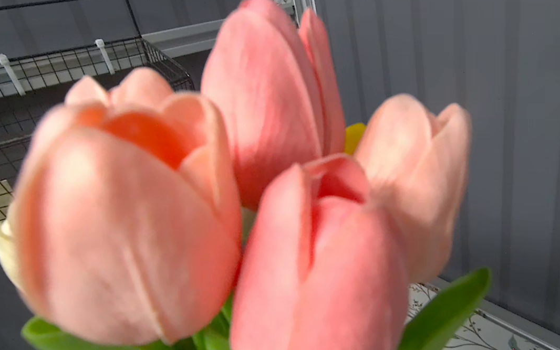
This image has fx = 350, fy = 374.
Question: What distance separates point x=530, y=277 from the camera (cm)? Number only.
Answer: 36.9

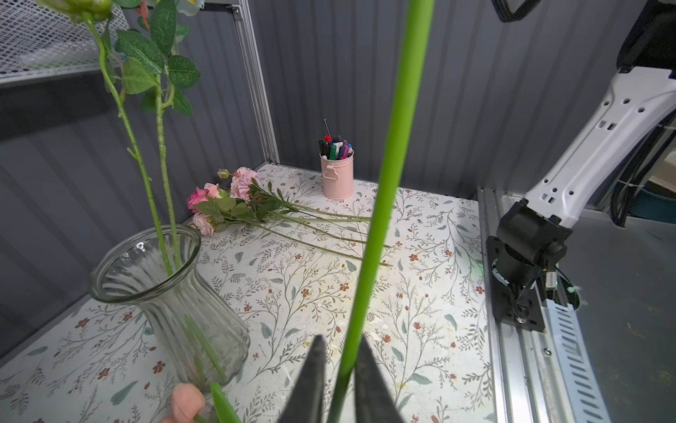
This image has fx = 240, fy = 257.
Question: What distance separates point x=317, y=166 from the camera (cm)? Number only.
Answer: 87.9

